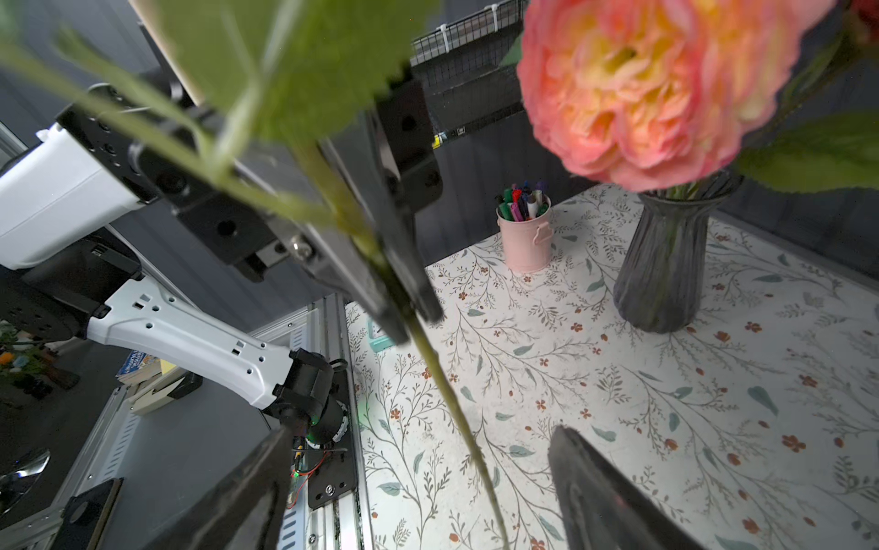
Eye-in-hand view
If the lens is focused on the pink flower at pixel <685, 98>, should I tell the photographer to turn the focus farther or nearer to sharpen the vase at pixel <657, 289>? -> Farther.
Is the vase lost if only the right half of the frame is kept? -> No.
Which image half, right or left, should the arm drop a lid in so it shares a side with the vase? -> Right.
